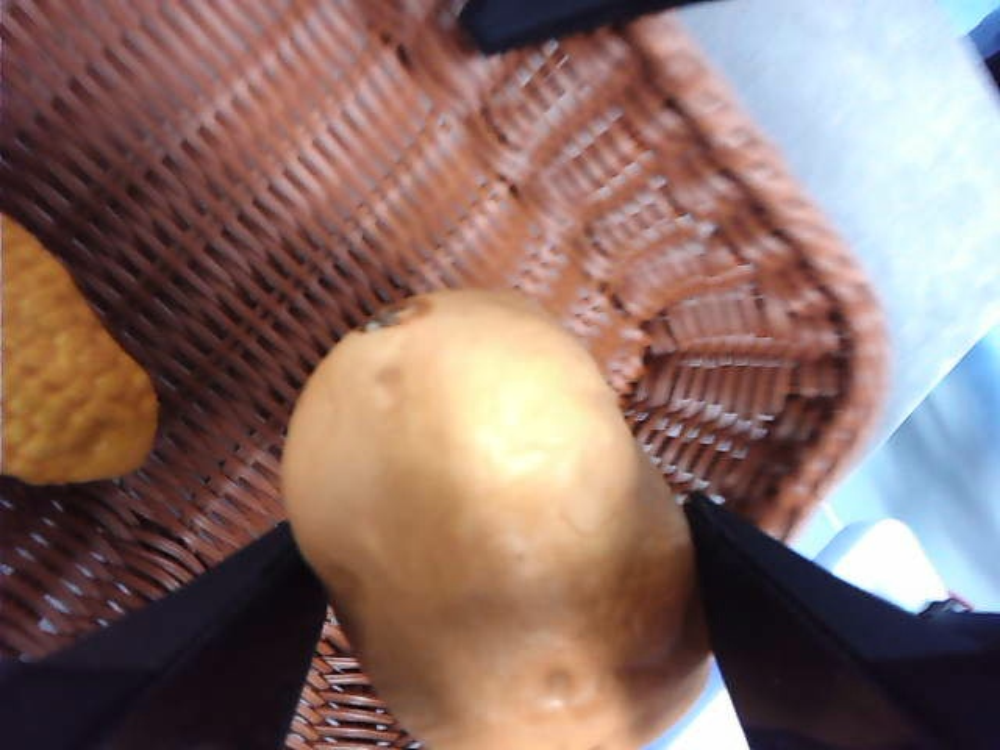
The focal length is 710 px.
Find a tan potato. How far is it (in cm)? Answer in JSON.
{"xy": [494, 538], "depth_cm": 10.8}
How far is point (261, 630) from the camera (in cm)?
11.7
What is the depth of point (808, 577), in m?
0.112
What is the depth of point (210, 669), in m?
0.107
